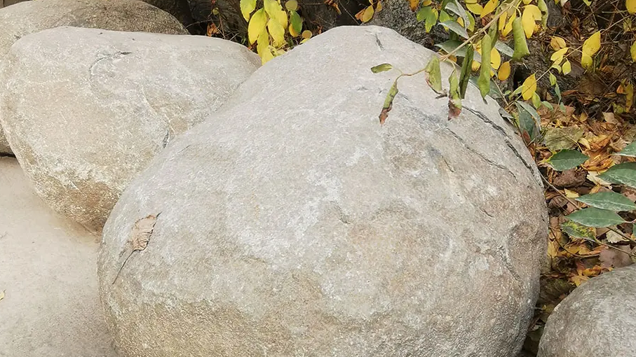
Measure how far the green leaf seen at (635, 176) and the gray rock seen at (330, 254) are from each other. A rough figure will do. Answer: 36 centimeters
